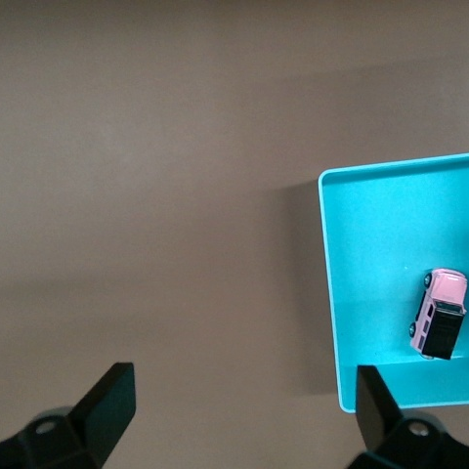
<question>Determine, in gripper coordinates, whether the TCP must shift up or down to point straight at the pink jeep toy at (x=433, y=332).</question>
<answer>down</answer>
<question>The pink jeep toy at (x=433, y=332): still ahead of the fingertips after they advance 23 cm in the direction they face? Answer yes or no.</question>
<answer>yes</answer>
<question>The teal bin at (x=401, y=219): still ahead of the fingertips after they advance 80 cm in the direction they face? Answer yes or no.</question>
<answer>no</answer>
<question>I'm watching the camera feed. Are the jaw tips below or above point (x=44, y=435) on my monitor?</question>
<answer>above</answer>
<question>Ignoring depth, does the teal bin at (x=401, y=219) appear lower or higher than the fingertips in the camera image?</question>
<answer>higher</answer>
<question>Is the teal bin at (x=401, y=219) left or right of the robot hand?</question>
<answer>right</answer>
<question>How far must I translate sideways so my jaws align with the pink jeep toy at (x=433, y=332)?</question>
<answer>right by 23.9 cm</answer>
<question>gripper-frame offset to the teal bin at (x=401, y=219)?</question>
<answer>right by 20.1 cm, up by 3.8 cm, forward by 39.6 cm</answer>
